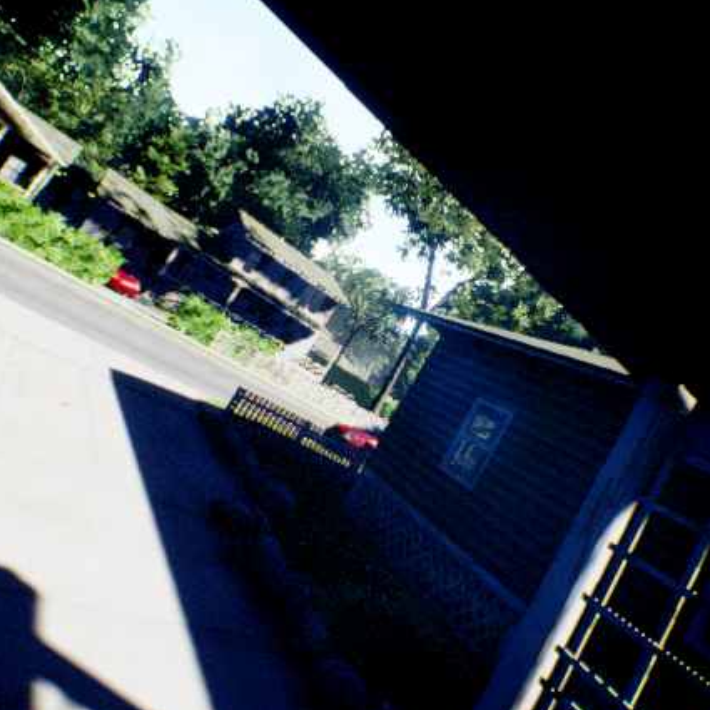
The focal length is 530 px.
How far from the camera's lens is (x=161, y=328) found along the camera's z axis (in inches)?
976

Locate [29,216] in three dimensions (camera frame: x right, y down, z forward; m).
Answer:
(-13.28, -5.83, 23.76)

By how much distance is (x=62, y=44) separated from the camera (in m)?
59.0

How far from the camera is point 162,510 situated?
7.07 metres

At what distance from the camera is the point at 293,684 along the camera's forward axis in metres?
5.04

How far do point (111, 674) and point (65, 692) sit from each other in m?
0.37

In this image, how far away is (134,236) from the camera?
1668 inches

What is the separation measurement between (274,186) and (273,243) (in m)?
14.6

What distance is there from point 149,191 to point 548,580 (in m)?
59.8

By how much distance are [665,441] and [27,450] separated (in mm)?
6654

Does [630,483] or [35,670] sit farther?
[35,670]

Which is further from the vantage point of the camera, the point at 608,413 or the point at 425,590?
the point at 425,590

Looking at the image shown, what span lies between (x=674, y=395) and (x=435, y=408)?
25.8ft

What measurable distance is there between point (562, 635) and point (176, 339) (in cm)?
2297

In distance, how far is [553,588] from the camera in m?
3.46

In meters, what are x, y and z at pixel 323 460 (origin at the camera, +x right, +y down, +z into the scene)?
(-0.76, 2.81, 14.79)

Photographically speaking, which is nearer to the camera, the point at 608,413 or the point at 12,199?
the point at 608,413

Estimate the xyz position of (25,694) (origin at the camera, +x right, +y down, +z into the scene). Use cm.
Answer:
(-193, 201, 357)

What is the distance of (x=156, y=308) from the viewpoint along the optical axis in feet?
112

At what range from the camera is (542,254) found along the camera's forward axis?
278 cm

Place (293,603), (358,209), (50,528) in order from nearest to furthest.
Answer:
(50,528)
(293,603)
(358,209)

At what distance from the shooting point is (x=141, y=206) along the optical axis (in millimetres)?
42854

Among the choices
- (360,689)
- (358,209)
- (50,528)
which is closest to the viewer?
(360,689)
